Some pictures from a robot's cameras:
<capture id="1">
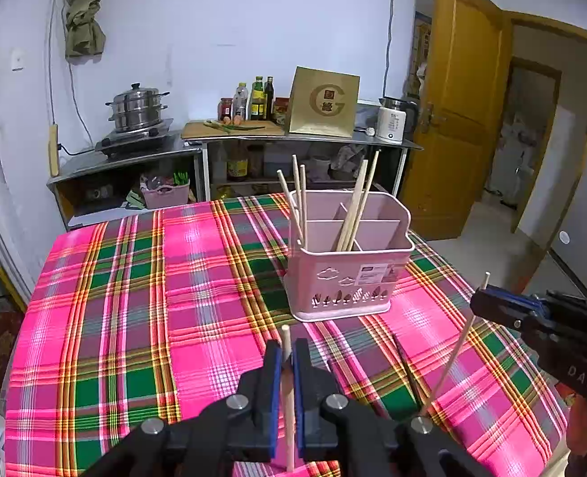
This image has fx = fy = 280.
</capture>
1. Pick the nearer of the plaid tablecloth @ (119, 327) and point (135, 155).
the plaid tablecloth @ (119, 327)
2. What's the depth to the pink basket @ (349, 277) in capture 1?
~0.320 meters
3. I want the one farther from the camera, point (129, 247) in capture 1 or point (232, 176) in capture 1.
point (232, 176) in capture 1
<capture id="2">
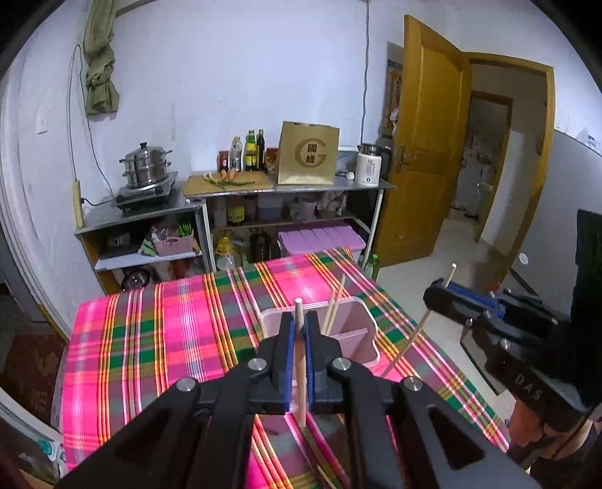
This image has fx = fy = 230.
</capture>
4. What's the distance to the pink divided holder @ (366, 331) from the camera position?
~0.301 meters
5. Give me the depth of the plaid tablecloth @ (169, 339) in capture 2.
~0.387 meters
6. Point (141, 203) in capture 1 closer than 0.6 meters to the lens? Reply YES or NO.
NO
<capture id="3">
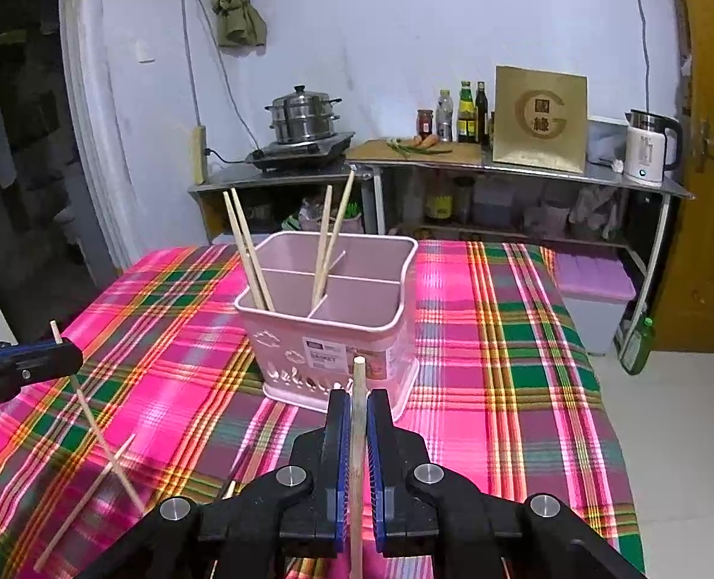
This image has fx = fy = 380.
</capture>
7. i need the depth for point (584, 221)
~1.292 meters
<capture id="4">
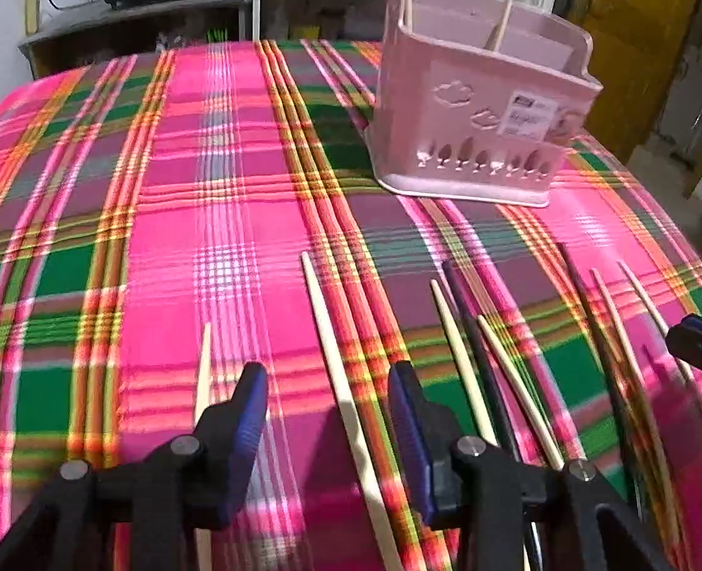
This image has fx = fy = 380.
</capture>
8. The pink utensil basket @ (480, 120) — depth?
~0.217 meters
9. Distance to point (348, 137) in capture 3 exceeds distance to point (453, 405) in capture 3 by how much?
~1.054 meters
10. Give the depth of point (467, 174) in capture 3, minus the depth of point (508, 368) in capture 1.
1.110 meters
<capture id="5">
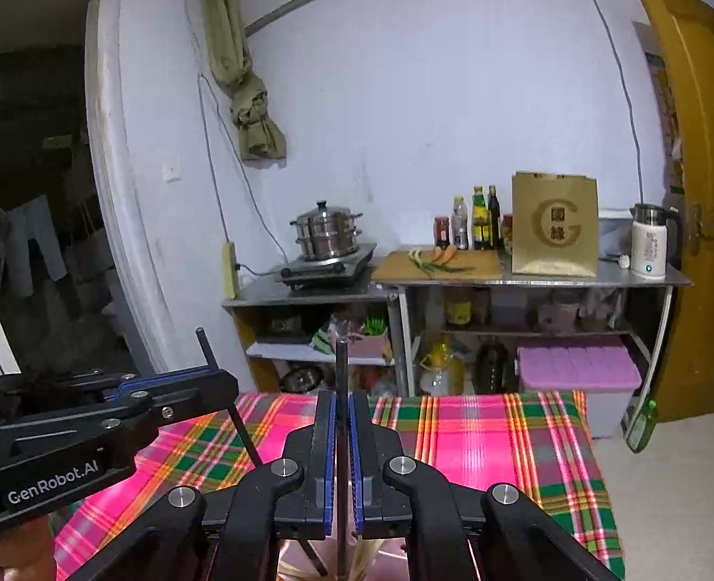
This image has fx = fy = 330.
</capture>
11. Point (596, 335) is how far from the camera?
~1.130 meters
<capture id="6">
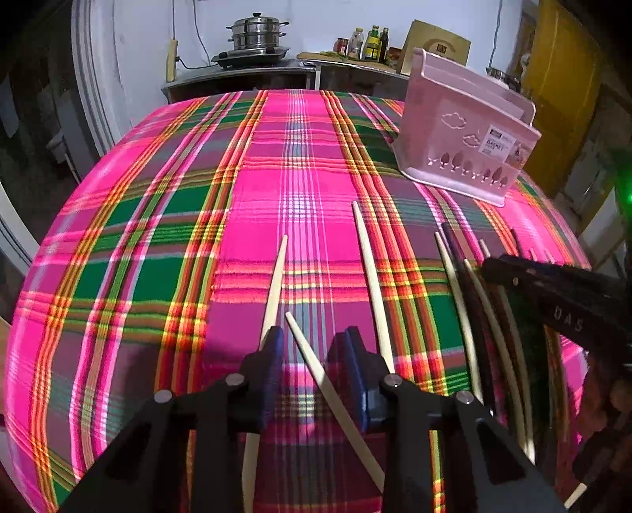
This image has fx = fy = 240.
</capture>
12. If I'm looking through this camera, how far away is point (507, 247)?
~0.179 meters
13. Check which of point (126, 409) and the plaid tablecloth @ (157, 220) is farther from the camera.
the plaid tablecloth @ (157, 220)
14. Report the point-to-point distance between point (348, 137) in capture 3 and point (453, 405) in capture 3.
~1.275 meters
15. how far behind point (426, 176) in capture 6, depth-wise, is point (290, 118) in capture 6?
~0.080 meters
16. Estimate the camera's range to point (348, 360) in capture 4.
~0.173 meters
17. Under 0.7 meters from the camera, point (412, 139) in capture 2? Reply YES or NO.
NO
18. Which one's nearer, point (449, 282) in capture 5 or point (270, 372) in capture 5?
point (449, 282) in capture 5
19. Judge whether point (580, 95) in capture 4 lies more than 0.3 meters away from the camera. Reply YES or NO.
NO
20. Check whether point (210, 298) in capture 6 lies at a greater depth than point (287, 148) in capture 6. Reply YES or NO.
NO
